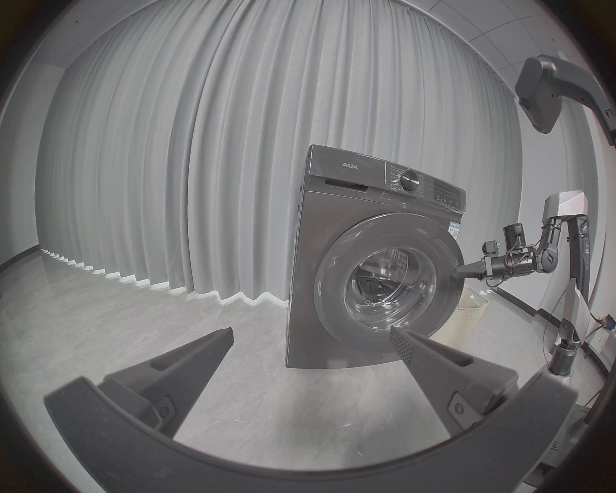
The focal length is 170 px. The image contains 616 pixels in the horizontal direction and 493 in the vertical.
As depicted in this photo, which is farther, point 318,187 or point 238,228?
point 238,228

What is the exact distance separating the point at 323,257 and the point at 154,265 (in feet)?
3.948

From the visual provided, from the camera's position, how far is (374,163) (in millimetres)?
409

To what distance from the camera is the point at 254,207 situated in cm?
88.9

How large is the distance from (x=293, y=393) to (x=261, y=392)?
0.121 meters

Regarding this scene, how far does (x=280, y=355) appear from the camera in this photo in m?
0.689

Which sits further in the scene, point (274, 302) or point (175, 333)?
point (274, 302)

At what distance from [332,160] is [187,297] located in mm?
1190

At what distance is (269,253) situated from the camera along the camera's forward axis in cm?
100.6

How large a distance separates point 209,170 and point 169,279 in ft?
2.535

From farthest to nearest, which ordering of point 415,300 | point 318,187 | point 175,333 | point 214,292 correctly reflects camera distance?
point 214,292 → point 175,333 → point 415,300 → point 318,187

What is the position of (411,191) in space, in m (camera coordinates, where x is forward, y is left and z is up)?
(0.426, -0.306, 0.160)

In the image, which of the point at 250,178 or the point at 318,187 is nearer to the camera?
the point at 318,187

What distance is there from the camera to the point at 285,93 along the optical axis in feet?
2.422

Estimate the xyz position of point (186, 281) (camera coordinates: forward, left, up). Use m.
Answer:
(0.927, 0.786, -0.227)

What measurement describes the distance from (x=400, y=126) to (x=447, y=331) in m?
1.243

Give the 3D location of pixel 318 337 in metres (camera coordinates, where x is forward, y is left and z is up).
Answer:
(0.562, -0.042, -0.333)

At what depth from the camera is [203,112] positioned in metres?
0.685

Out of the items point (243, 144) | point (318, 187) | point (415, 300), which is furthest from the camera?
point (243, 144)

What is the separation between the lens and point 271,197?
2.995 ft

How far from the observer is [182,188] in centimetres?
77.5

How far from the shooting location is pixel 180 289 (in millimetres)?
1010

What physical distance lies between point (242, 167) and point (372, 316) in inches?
38.64
